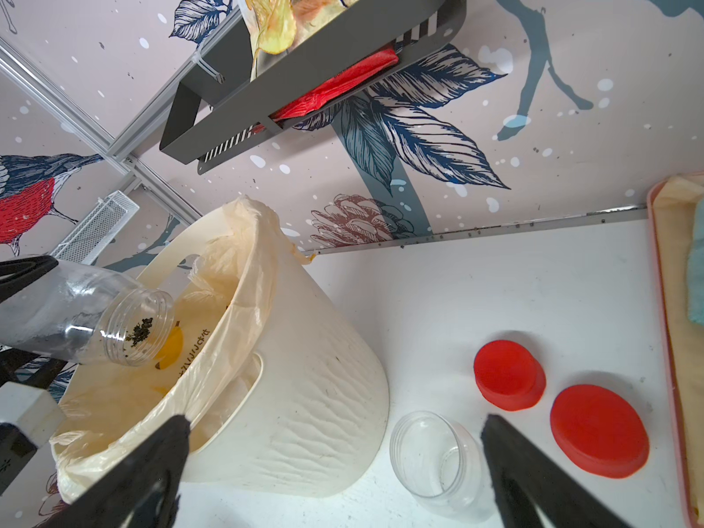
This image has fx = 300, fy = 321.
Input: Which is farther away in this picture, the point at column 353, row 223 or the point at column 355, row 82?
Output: The point at column 353, row 223.
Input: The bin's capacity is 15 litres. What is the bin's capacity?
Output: 15 litres
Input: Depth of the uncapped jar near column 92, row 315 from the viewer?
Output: 8.5 inches.
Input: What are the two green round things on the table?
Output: They're red, not green; they look like lids
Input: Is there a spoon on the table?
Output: No
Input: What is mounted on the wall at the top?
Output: A dark grey shelf
